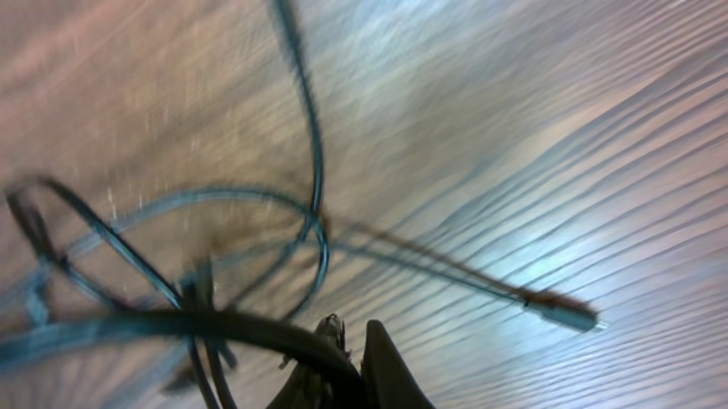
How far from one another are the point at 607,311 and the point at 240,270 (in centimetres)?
19.8

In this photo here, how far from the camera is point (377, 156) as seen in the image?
179 mm

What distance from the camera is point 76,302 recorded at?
242 millimetres

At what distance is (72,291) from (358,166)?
211 millimetres

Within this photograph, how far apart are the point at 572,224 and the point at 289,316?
0.160m

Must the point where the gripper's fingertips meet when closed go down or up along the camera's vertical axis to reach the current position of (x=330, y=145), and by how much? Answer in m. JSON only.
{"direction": "up", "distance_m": 0.063}

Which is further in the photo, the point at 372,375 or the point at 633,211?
the point at 633,211

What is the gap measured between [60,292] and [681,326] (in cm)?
36.4

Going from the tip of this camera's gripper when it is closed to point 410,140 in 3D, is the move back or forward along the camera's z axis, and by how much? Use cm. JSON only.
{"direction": "forward", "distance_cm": 8.0}

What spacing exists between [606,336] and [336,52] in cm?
19.8

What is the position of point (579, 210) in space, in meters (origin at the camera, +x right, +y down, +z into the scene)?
(0.103, 0.004, 0.172)

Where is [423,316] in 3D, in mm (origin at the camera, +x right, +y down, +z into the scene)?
(35, 63, 204)

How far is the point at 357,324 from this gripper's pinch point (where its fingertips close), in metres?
0.123

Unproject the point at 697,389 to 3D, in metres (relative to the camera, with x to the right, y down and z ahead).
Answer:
(0.176, 0.098, 0.192)

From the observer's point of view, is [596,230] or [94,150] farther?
[94,150]

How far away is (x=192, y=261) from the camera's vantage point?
217 mm

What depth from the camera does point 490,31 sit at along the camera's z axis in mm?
154

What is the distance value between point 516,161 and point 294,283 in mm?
134

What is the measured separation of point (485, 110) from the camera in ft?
0.541

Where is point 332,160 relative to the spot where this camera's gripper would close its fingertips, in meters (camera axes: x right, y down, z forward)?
(-0.014, -0.056, 0.089)

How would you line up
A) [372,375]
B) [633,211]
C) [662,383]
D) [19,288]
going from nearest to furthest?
1. [372,375]
2. [633,211]
3. [662,383]
4. [19,288]

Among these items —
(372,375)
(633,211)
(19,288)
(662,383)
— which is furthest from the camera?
(19,288)

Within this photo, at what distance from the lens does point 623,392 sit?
20.0 centimetres

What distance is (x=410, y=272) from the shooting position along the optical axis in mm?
197

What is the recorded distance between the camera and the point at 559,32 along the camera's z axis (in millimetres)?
151

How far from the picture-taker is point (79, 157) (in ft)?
0.677

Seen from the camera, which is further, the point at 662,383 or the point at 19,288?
the point at 19,288
